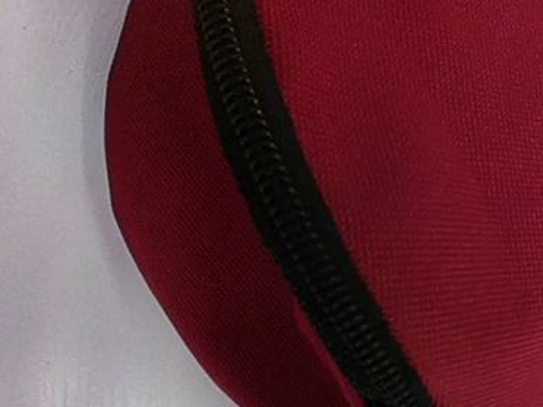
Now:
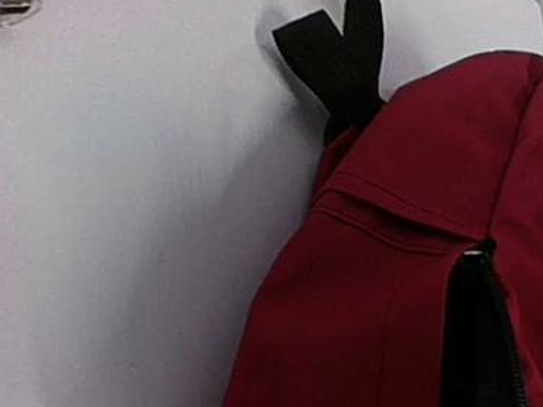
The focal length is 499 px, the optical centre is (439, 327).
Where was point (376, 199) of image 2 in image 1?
hidden
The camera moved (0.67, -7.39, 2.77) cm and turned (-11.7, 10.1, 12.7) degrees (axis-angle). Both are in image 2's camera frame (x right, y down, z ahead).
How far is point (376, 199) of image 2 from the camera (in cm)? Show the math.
Match in image 1: hidden, so can't triangulate
Depth ≈ 18.4 cm
